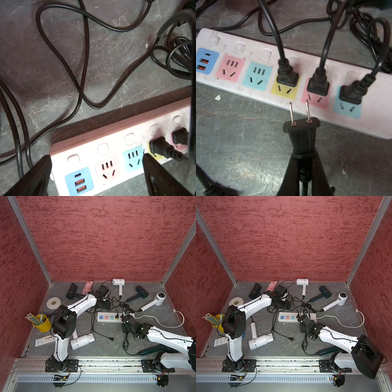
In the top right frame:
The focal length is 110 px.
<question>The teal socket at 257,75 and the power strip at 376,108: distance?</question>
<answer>0.163 m.</answer>
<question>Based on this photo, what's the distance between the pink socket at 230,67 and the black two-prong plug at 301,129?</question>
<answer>0.142 m.</answer>
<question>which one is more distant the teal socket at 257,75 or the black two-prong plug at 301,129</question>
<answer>The teal socket.</answer>
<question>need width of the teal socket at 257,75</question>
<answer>0.034 m.</answer>
